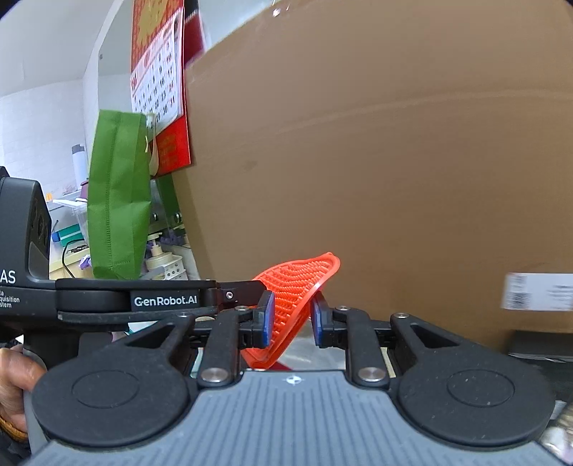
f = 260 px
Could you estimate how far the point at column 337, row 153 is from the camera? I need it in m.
0.264 m.
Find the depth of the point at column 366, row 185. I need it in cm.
25.5 cm.
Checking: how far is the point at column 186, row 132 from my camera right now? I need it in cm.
42.7 cm.
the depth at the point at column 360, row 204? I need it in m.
0.266 m.
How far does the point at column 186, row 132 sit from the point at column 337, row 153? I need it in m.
0.304 m.
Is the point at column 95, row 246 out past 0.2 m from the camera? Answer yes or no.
Yes.
